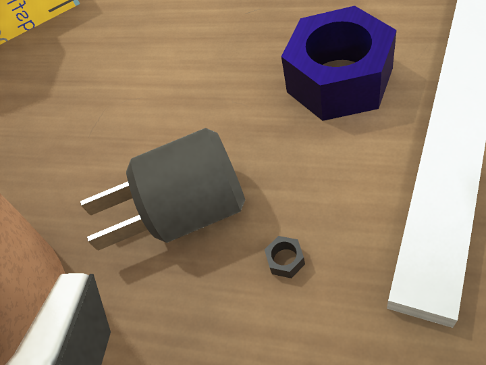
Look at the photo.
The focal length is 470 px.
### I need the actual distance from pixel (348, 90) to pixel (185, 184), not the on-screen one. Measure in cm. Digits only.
5.9

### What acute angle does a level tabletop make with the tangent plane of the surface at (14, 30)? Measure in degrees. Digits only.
90

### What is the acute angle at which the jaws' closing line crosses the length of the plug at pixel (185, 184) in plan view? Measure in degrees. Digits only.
20

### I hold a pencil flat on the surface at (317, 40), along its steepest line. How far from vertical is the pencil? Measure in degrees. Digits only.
0

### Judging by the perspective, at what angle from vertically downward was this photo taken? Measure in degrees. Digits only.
34

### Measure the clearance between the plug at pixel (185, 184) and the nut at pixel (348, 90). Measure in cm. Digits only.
3.3

